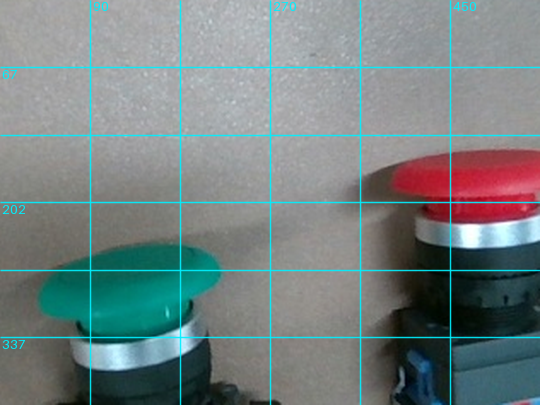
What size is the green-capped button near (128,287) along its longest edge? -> 3.6 cm.
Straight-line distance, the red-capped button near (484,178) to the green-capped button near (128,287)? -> 7.6 cm.
